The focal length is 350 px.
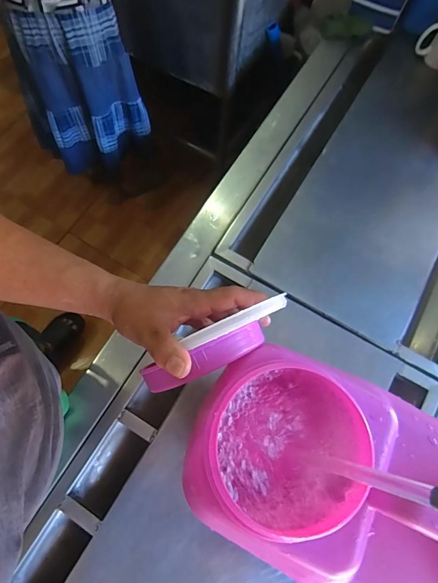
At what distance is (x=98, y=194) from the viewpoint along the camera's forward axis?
5.072ft

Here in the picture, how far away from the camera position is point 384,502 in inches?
9.77

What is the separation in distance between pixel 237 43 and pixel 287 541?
1066 millimetres

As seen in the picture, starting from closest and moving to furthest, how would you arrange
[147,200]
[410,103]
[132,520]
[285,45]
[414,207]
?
1. [132,520]
2. [414,207]
3. [410,103]
4. [285,45]
5. [147,200]

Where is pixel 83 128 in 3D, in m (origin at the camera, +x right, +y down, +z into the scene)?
(-0.430, -0.511, 1.090)

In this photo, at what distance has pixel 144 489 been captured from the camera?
59.5 cm

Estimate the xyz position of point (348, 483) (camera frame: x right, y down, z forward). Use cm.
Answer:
(8.9, 13.5, 24.9)

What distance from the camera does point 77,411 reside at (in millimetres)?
644

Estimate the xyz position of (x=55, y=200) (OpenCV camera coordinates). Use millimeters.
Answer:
(-764, -421, 1585)

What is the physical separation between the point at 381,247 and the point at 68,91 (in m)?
0.94

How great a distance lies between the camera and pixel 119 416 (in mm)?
629

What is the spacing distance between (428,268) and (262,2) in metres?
0.83

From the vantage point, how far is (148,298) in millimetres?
317

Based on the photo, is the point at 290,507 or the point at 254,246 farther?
the point at 254,246

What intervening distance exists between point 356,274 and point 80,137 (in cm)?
93.3

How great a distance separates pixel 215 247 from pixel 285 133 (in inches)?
14.01

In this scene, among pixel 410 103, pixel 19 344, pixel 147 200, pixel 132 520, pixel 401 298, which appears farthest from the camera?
pixel 147 200

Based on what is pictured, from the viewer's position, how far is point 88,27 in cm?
84.0

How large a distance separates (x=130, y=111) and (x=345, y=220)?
0.73 meters

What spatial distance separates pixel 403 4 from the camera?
0.93 meters

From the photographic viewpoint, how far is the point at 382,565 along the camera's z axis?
285 mm

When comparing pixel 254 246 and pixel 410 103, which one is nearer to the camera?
pixel 254 246

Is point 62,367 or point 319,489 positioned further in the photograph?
point 62,367
